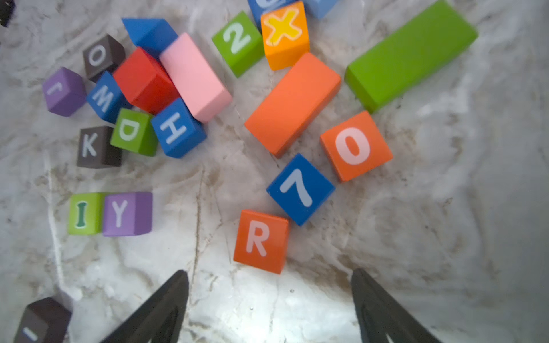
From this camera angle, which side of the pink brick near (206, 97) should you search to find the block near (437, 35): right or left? Right
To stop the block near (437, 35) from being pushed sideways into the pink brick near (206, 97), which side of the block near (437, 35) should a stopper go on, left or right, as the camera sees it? Left
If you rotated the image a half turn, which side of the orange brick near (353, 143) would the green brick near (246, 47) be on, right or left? Right
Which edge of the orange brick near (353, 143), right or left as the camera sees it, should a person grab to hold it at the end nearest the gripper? Left
